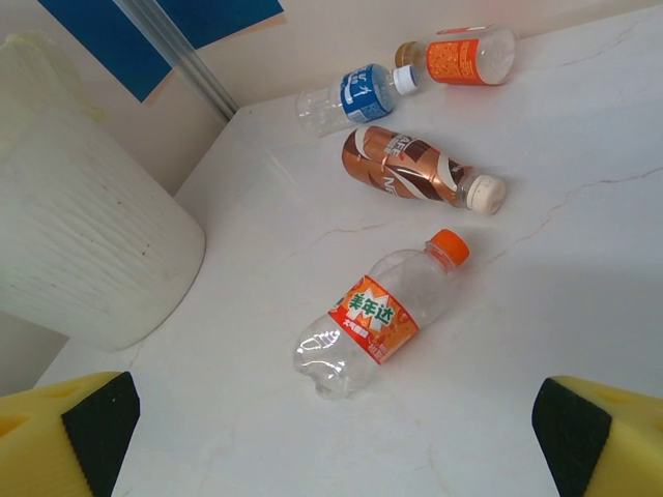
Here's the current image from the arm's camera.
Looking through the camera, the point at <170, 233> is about 51 centimetres away.
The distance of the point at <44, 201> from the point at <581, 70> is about 54 centimetres.
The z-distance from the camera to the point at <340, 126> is 55 centimetres.
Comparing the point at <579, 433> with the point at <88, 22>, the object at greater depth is the point at <88, 22>.
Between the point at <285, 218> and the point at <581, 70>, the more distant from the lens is the point at <285, 218>.
